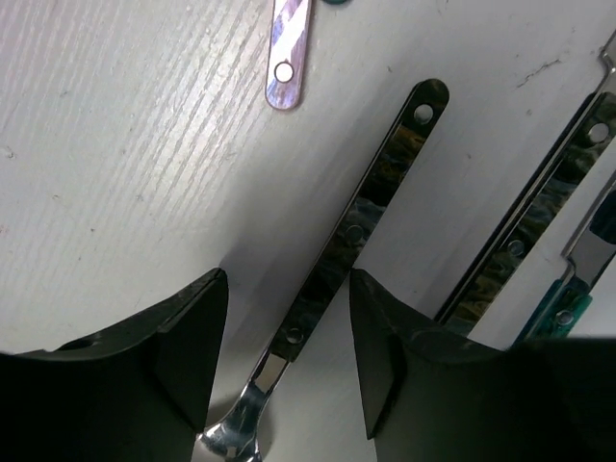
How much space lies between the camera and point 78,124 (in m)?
0.13

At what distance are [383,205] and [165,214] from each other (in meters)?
0.08

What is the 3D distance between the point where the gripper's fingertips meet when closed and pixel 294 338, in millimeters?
25

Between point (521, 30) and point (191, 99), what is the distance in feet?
0.36

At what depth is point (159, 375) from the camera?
0.250ft

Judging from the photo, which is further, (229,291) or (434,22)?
(229,291)

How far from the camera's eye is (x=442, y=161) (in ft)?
0.44

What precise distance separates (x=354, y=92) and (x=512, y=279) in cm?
9.6

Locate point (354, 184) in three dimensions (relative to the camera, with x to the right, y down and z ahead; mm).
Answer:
(20, -18, 138)

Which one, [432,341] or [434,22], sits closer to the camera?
[432,341]

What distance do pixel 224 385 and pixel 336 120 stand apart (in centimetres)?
12.1

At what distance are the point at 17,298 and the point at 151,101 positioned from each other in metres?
0.10

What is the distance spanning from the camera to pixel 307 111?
13.0 cm

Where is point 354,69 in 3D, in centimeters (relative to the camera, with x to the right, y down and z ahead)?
(1.8, -5.5, 12.6)

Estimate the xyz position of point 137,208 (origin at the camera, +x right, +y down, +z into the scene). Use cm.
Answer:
(-6.1, -1.0, 14.1)

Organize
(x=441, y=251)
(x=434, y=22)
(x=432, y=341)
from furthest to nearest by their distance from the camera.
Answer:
(x=441, y=251)
(x=434, y=22)
(x=432, y=341)

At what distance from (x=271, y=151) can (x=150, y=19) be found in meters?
0.06

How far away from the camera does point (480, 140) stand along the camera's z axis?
133mm

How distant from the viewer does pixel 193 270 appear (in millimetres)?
149

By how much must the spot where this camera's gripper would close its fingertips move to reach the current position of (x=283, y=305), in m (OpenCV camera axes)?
(-0.002, 0.012, 0.004)

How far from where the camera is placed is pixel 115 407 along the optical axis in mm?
61

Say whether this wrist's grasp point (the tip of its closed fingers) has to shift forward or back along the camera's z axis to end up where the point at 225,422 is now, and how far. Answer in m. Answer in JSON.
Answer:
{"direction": "forward", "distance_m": 0.018}

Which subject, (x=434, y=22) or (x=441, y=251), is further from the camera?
(x=441, y=251)

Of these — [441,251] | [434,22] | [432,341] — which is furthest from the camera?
[441,251]

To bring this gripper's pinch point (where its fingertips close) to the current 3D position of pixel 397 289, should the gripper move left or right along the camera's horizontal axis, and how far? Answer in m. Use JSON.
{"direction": "right", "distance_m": 0.044}

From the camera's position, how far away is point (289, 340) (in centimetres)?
15.1

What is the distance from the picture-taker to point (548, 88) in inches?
5.00
